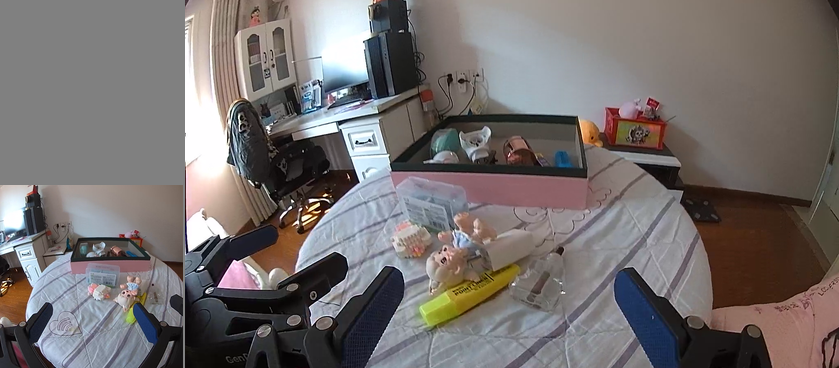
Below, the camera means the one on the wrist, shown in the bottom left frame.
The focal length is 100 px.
Measured in 3D, the distance from the doll at x=127, y=294 to the pink-white brick toy at x=99, y=292 is 7 cm.
The depth of the doll at x=127, y=294 is 21 cm.
The spot at x=58, y=258 lies at a distance from the yellow highlighter at x=131, y=317 of about 120 cm.
